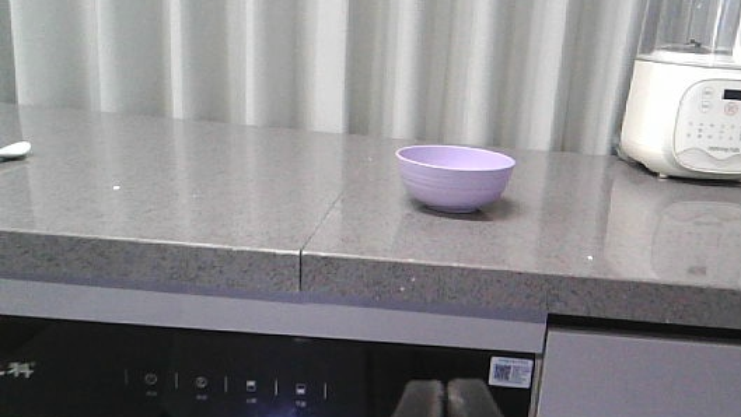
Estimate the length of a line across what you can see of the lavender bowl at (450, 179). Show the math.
Actual size ≈ 11.5 cm
Opposite edges: (402, 179), (509, 179)
Size in pixels = 509 - 402 = 107 px
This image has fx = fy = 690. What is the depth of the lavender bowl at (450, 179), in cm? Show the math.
Depth = focal length * actual size / size in pixels = 690 * 11.5 / 107 = 74.2 cm
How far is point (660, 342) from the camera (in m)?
0.643
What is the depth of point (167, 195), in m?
0.750
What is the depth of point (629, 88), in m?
1.206
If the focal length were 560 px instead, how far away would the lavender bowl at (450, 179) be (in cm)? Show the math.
Depth = focal length * actual size / size in pixels = 560 * 11.5 / 107 = 60.2 cm
